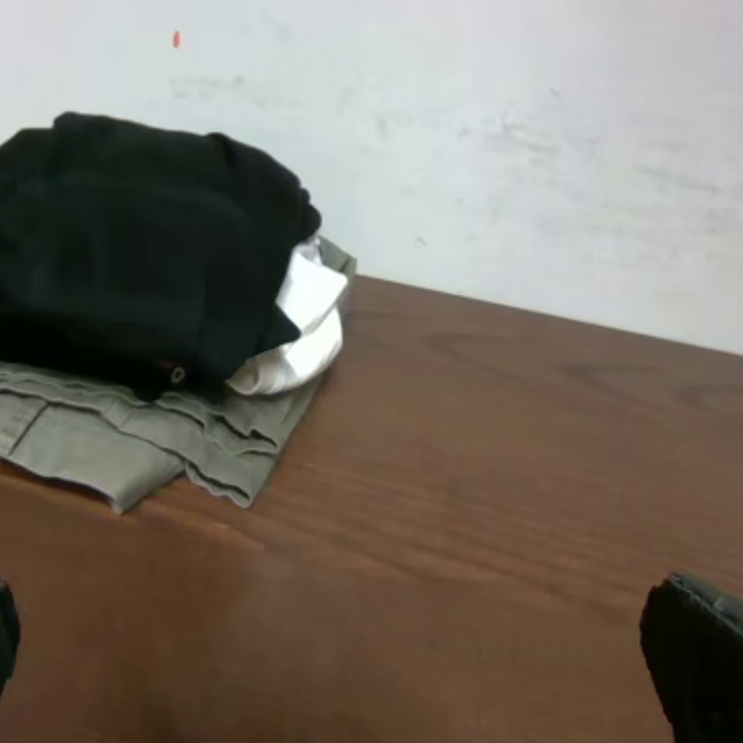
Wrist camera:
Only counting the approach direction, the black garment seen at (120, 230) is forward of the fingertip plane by 27.5 centimetres.
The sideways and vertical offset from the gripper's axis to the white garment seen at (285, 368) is 2.9 centimetres to the left and 9.1 centimetres down.
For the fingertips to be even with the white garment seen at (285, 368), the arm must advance 26.8 centimetres.
